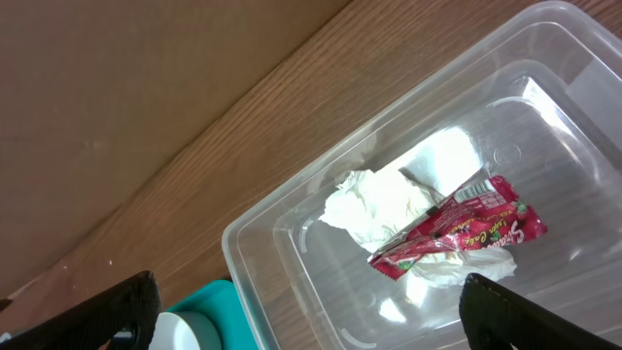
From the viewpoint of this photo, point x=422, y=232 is 258 mm away.
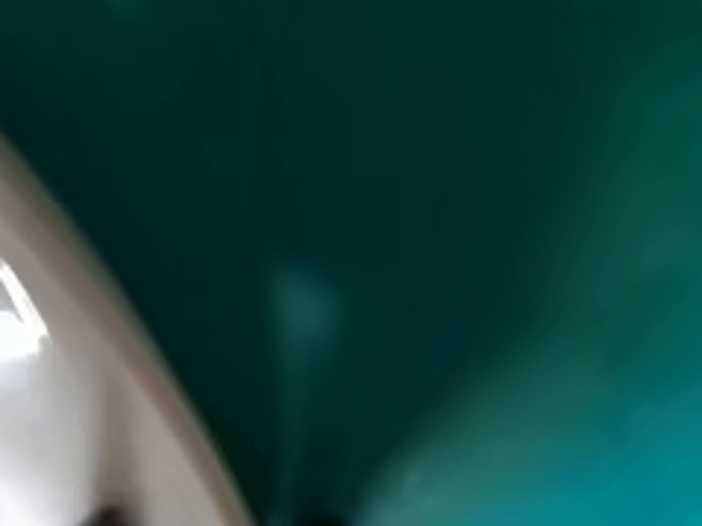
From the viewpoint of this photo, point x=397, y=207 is 80 mm away.
